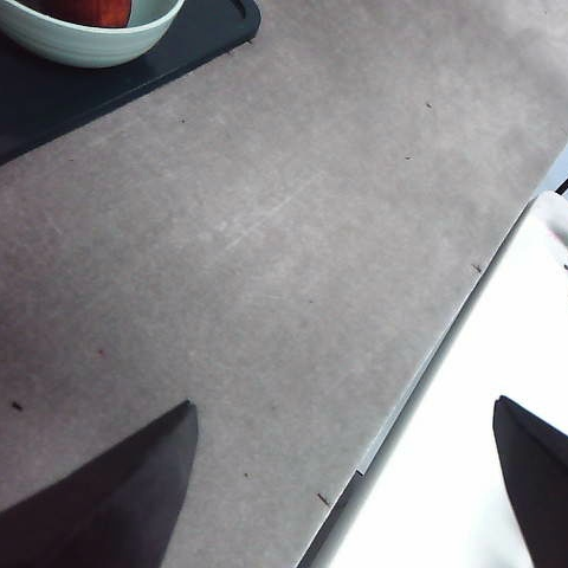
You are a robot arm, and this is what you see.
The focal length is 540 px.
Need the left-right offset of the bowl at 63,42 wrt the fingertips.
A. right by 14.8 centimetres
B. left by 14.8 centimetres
B
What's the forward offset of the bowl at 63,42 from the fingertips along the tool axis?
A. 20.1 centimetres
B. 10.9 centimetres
A
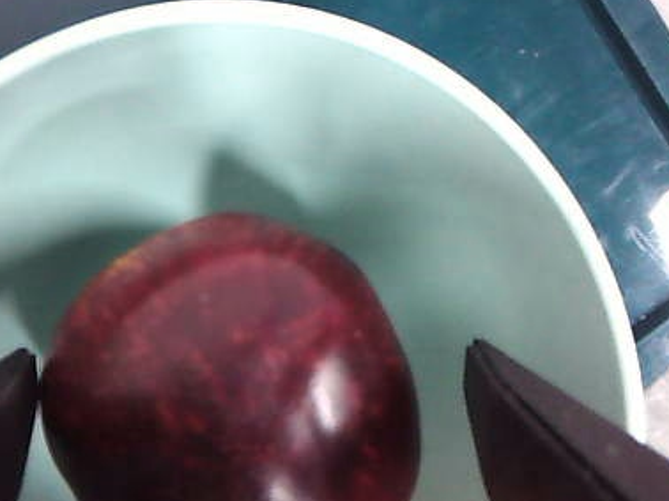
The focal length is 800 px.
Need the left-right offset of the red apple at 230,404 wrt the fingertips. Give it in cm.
left by 0.4 centimetres
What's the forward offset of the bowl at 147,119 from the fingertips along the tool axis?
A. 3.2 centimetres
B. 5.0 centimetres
A
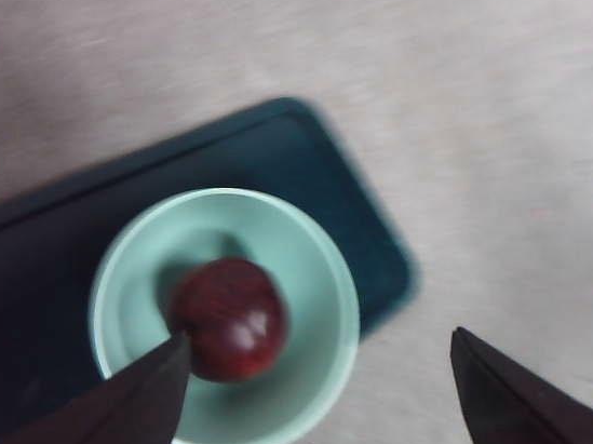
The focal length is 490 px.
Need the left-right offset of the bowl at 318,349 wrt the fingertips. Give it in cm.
left by 0.3 centimetres
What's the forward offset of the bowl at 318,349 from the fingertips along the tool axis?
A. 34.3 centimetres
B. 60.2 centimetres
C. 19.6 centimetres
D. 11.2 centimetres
D
